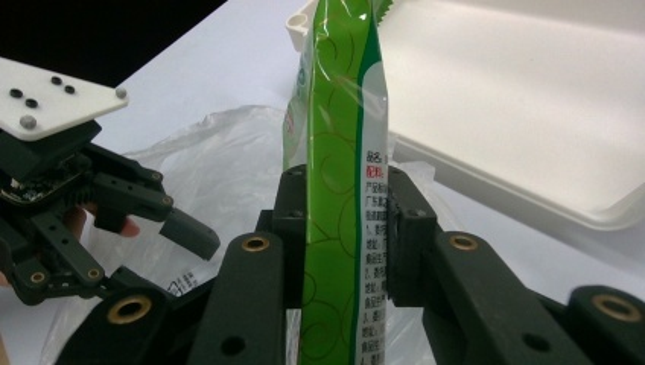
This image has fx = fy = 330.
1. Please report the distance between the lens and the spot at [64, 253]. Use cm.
The depth is 16.6 cm.
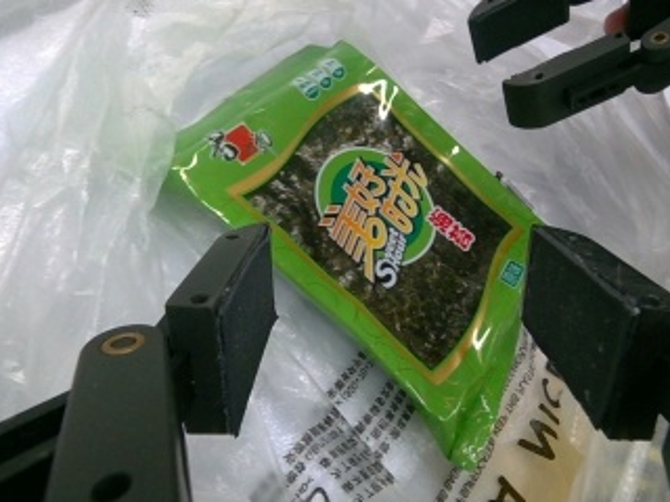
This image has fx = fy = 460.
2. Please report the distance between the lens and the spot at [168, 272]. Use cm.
The depth is 15.1 cm.
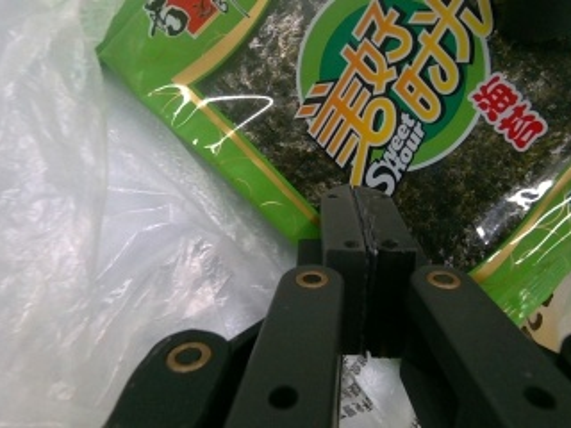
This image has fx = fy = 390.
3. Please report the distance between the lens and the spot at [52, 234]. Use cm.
The depth is 9.3 cm.
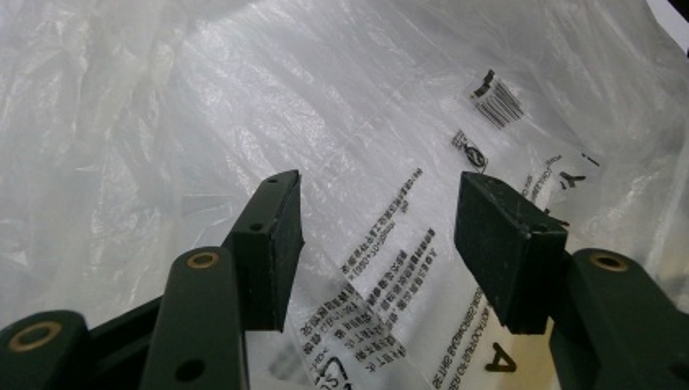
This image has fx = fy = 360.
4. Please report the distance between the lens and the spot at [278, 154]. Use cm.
The depth is 13.4 cm.
